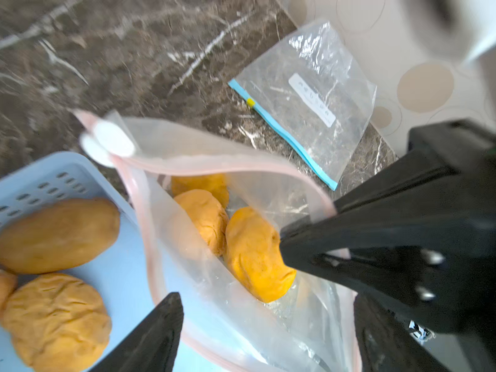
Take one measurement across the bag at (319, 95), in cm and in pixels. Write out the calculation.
True span ≈ 26.0 cm
Edges: (272, 47), (361, 137)
Apparent span = √((361 − 272)² + (137 − 47)²) = 127 px
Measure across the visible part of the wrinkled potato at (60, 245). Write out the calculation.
True span ≈ 5.6 cm
Edges: (45, 208), (70, 267)
Apparent span = √((70 − 45)² + (267 − 208)²) = 64 px
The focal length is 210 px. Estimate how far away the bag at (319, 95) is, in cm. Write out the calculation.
Depth = focal length × true span / apparent span = 210 × 26.0 / 127 = 43.0 cm
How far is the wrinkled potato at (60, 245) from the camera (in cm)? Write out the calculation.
Depth = focal length × true span / apparent span = 210 × 5.6 / 64 = 18.4 cm
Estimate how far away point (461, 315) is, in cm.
8.2
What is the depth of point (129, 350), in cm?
6.4
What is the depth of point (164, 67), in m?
0.329
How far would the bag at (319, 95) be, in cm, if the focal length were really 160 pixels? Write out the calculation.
Depth = focal length × true span / apparent span = 160 × 26.0 / 127 = 32.8 cm
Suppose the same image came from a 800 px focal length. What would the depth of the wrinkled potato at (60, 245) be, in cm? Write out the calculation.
Depth = focal length × true span / apparent span = 800 × 5.6 / 64 = 70.0 cm
